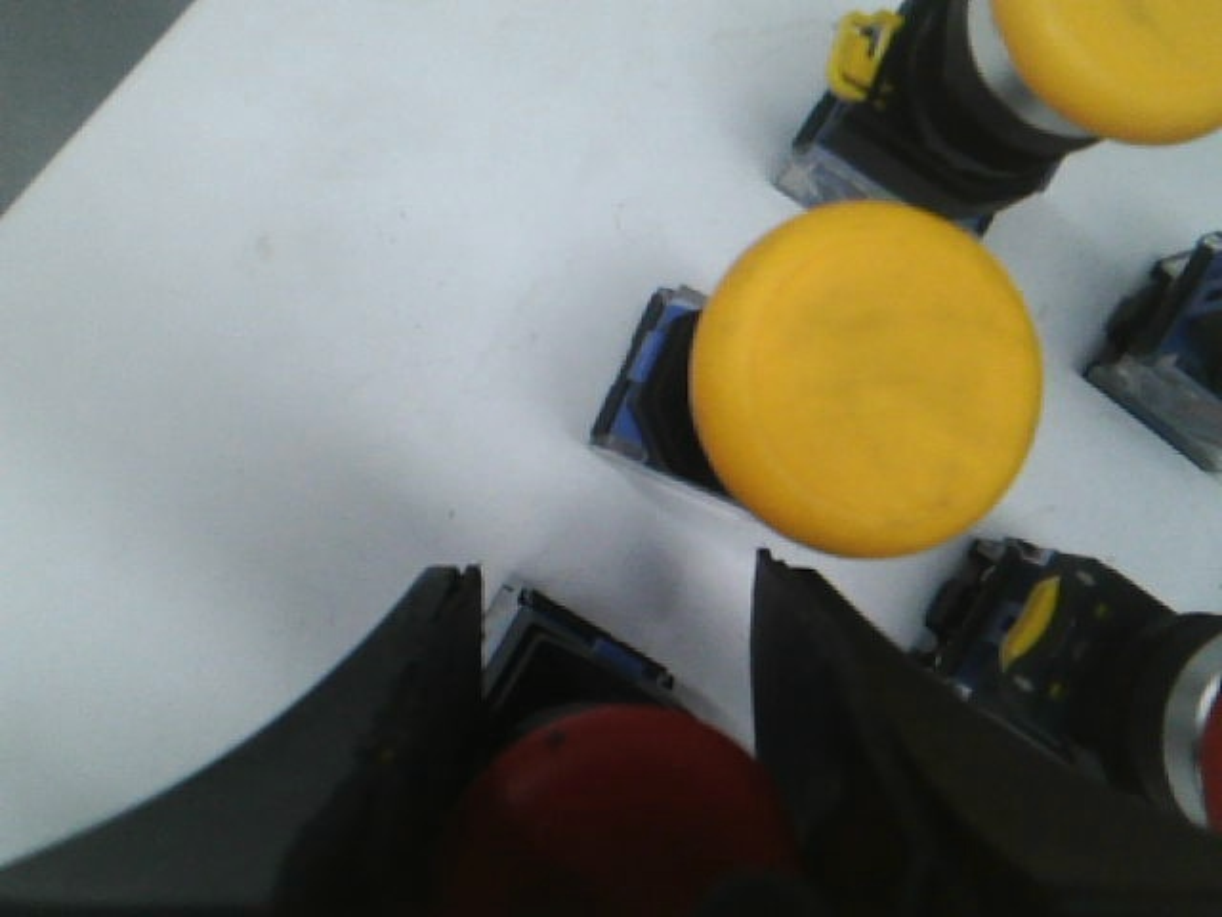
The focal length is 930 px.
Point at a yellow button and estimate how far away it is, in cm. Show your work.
Pixel: (867, 348)
Endpoints: (865, 201), (865, 554)
Span in pixels = 554 − 201 = 353 px
Real span ≈ 3.7 cm
Depth = focal length × real span / span in pixels = 930 × 3.7 / 353 = 9.7 cm
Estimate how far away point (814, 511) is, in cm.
9.6
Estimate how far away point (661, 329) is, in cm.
14.1
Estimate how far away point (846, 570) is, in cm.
17.4
